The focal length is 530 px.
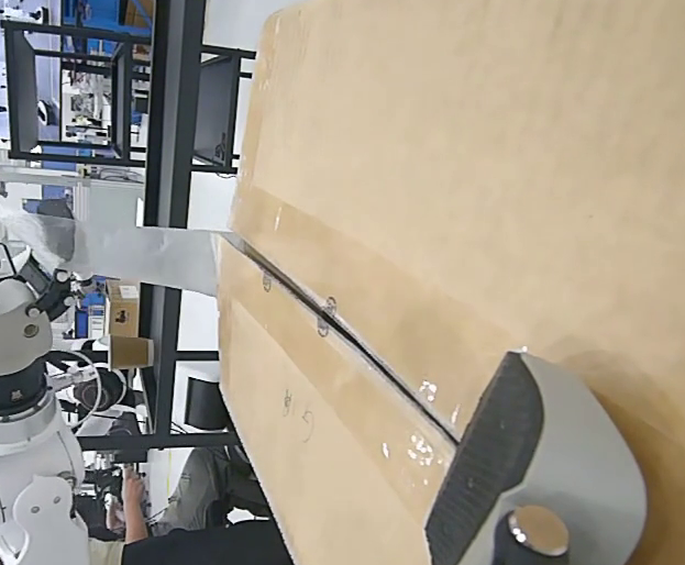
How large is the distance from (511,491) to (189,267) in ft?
0.97

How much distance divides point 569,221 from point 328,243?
0.10 m

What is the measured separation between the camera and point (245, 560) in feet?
2.55

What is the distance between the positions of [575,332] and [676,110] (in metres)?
0.04

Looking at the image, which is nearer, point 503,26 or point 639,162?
point 639,162

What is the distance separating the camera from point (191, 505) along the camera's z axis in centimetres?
122.2

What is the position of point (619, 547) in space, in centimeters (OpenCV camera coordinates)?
(4.1, 4.0, 8.1)

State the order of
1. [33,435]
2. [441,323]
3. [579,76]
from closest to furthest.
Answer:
1. [579,76]
2. [441,323]
3. [33,435]

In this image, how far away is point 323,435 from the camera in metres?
0.20

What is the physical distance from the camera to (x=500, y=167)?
0.417 feet

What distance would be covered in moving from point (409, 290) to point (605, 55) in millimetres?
71

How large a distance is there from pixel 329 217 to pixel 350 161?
0.075 ft

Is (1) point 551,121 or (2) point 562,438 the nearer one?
(2) point 562,438

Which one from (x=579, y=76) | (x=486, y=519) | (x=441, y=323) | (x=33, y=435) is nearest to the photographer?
(x=486, y=519)

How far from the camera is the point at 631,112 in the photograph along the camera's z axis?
99mm

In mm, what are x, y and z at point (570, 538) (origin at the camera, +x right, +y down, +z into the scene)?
(33, 38, 79)

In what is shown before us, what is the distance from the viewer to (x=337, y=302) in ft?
0.63

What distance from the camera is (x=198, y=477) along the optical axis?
1.26 m

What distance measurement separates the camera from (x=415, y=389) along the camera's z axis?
0.14 metres

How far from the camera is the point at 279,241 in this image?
0.25 metres

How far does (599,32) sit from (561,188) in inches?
1.11

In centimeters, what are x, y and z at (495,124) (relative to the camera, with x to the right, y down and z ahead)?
(3.4, -3.4, 13.0)

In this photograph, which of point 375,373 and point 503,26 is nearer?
point 503,26
